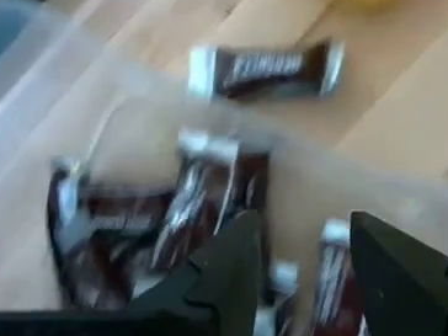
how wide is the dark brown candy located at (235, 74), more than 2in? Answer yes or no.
No.
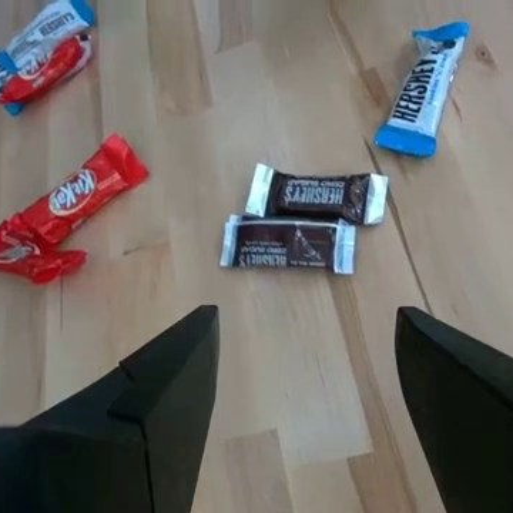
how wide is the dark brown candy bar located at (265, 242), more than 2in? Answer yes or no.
No.
